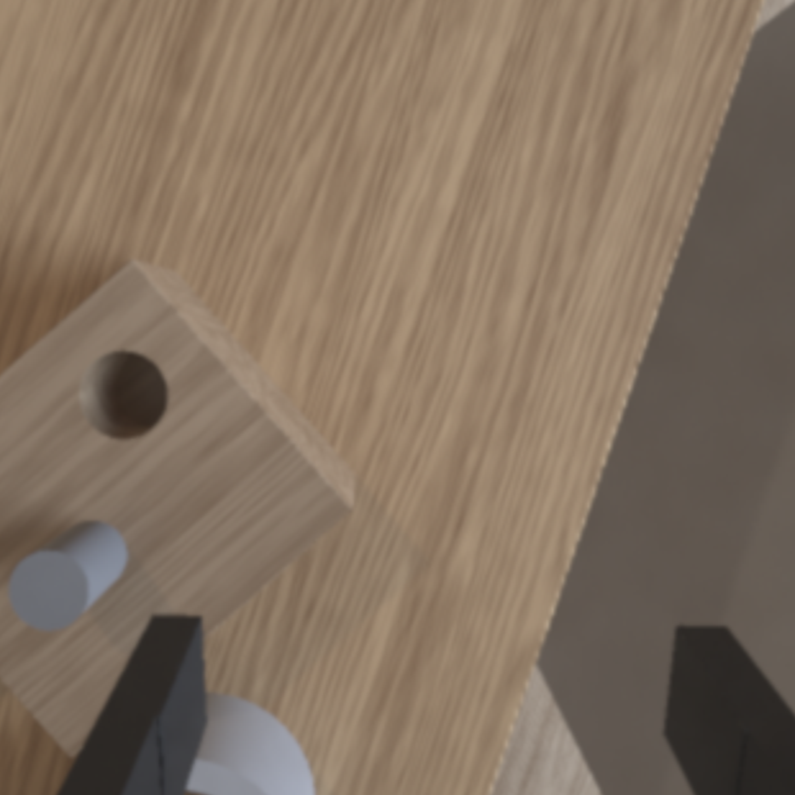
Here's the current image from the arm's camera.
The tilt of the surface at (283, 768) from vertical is 0 deg.
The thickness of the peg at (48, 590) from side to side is 2.5 cm.
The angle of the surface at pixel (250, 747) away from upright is 0 deg.
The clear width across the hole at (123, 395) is 3.3 cm.
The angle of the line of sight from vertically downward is 6 deg.
